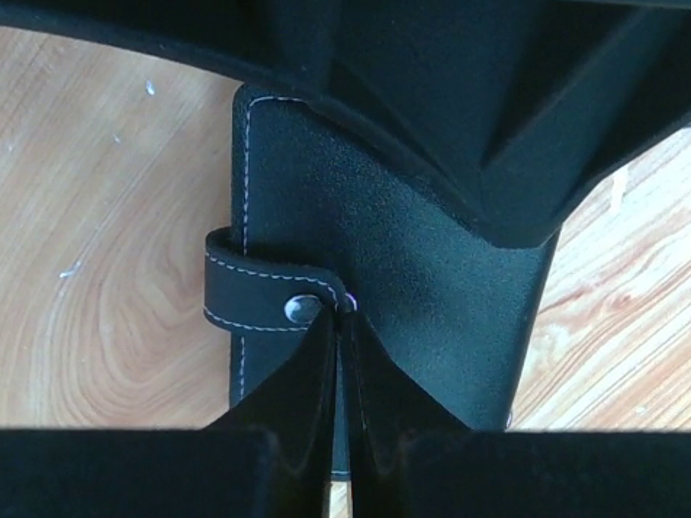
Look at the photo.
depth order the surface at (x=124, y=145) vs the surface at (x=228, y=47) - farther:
The surface at (x=124, y=145).
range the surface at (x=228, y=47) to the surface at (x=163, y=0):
0.8cm.
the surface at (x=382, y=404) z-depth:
8.9cm.
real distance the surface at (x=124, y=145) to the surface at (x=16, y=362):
7.0cm.
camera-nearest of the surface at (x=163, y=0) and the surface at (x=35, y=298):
The surface at (x=163, y=0).
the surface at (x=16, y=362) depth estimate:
17.2cm.
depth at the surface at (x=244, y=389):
16.1cm.
